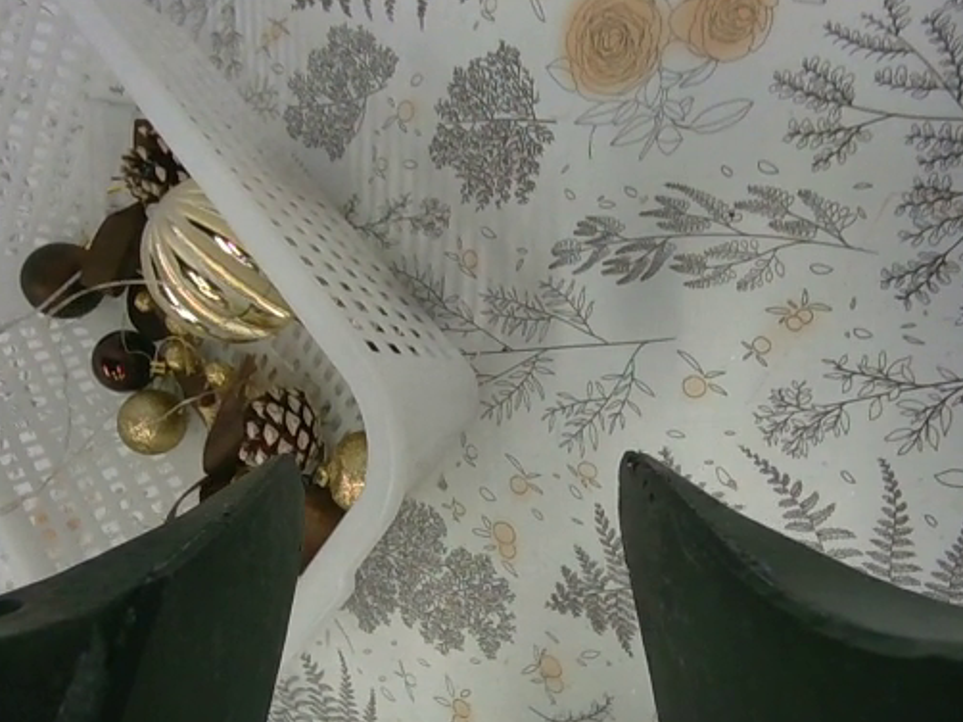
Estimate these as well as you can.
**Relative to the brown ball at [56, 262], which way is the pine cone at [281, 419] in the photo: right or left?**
right

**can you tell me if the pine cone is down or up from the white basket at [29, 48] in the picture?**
down

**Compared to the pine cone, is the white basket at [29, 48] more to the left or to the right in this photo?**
left

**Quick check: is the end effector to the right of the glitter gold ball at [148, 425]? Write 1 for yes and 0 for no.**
1

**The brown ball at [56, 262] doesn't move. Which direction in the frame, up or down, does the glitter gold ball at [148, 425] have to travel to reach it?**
up

